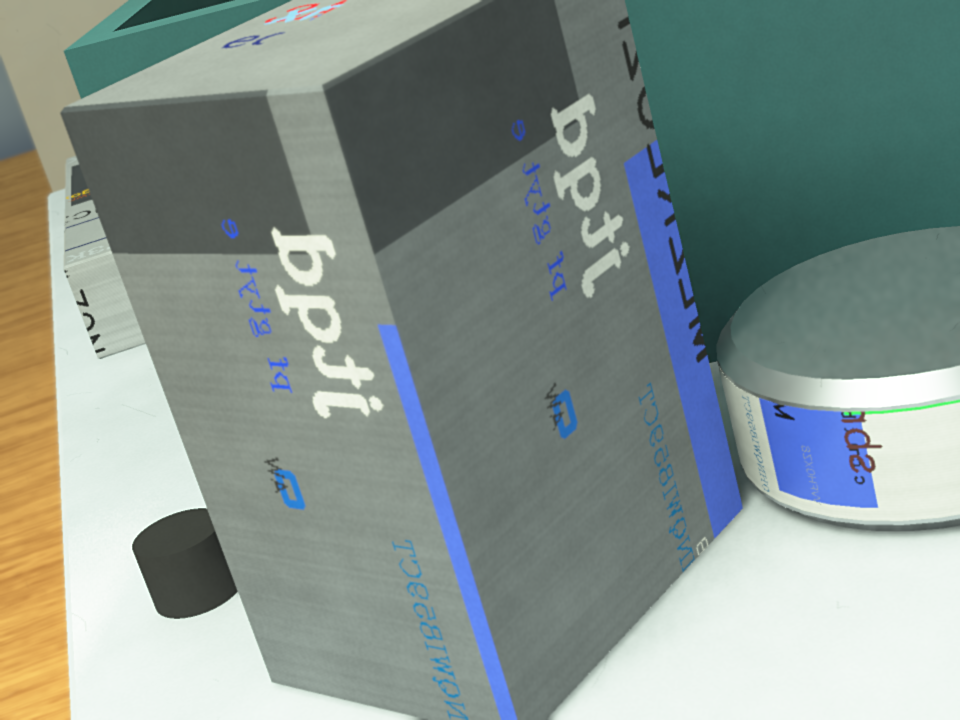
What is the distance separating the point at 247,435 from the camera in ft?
1.04

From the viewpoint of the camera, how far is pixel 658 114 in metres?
0.42

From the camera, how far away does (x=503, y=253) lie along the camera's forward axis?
0.30 meters

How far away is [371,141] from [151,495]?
214mm

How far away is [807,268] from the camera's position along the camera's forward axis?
1.279 ft

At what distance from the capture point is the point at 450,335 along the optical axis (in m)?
0.29

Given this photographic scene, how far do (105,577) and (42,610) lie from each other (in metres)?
1.83

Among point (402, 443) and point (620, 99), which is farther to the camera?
point (620, 99)

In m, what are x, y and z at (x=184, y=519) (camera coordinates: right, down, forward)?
(-0.070, 0.038, 0.398)

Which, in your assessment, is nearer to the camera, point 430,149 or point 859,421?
point 430,149

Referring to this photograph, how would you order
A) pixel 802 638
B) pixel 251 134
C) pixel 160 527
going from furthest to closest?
pixel 160 527
pixel 802 638
pixel 251 134

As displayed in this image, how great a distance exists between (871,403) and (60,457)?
0.27 meters

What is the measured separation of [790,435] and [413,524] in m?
0.09

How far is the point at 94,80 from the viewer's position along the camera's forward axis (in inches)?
16.69

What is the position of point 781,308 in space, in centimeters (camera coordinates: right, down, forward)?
(6.7, -1.1, 37.3)

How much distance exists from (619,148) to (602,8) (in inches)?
1.05

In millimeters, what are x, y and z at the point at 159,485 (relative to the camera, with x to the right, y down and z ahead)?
(-89, 35, 464)

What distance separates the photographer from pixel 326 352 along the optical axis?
291mm

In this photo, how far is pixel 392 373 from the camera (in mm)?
284

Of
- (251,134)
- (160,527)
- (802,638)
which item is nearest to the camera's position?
(251,134)

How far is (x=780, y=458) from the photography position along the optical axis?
349mm

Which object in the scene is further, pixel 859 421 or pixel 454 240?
pixel 859 421

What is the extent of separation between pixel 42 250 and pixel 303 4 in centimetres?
363.7
